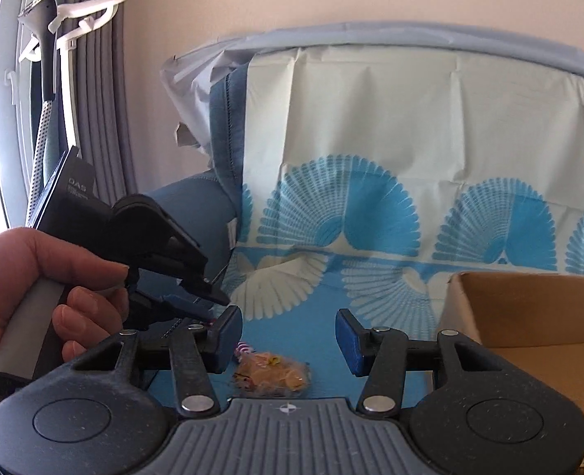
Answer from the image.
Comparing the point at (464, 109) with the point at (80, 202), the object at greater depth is the point at (464, 109).
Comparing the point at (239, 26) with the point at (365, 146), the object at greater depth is the point at (239, 26).
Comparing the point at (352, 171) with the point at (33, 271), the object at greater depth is the point at (352, 171).
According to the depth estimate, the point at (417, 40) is 18.3in from the camera.
